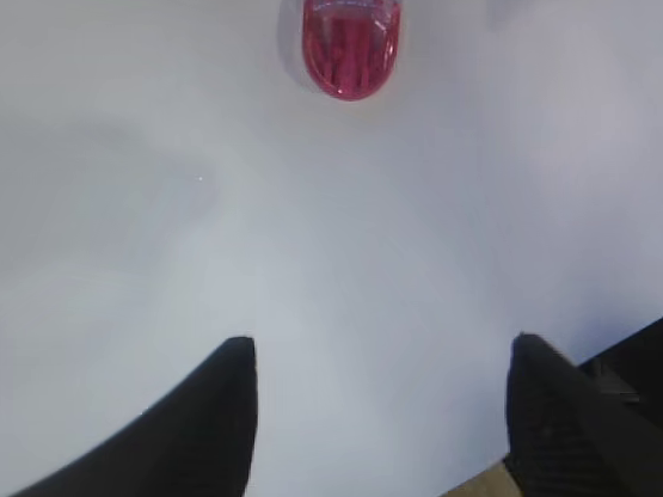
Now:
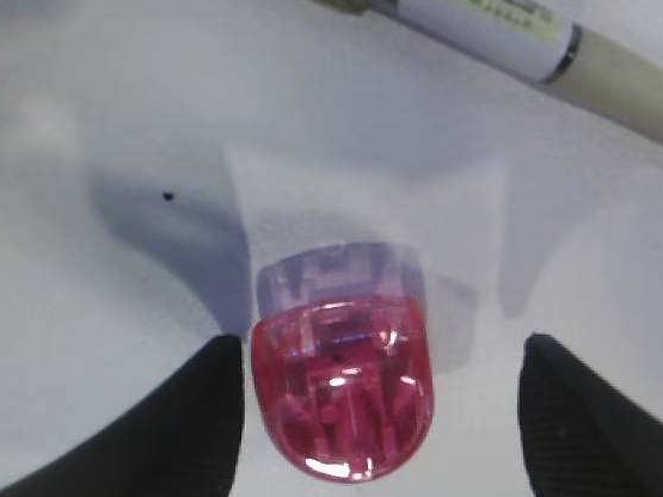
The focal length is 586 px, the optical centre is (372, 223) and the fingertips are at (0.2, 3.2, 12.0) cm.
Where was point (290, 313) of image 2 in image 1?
out of view
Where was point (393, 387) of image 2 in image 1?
[375, 48]
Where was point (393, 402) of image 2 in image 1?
[374, 55]
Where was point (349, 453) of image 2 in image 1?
[344, 79]
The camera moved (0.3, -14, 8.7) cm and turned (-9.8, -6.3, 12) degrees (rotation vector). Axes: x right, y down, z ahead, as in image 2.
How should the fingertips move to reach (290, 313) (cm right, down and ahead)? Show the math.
In image 1: out of view, so can't triangulate
Depth by eye: about 12.1 cm
Right of the camera = (x - centre x) * depth / focal length = (290 - 372) * 12.1 / 586 = -1.7 cm
Down from the camera = (y - centre y) * depth / focal length = (313 - 223) * 12.1 / 586 = 1.9 cm
Offset = (right, down, depth) - fingertips = (-1.7, 1.9, 12.1) - (0.2, 3.2, 12.0) = (-1.9, -1.3, 0.1) cm
Between the fingers? maybe
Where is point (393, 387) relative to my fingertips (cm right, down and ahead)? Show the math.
In image 1: (375, 48)
Lens distortion: small
Corrected for the turn = (375, 48) rotated by (9.8, 6.3, -12) degrees = (392, -72)
Disparity in y = -72 - 387 = -459 px
Pixels from centre = -72 - 223 = -295 px
Depth = (focal length * move down - pixels from centre * move ahead) / disparity = (586 * (-14) - (-295) * 8.7) / (-459) = (-8204 - (-2566.5)) / (-459) = -5637.5 / (-459) = 12.3 cm
Right of the camera = (x - centre x) * depth / focal length = (393 - 372) * 12.3 / 586 = 0.4 cm
Down from the camera = (y - centre y) * depth / focal length = (387 - 223) * 12.3 / 586 = 3.4 cm
Offset = (right, down, depth) - fingertips = (0.4, 3.4, 12.3) - (0.2, 3.2, 12.0) = (0.2, 0.2, 0.3) cm
Between the fingers? yes
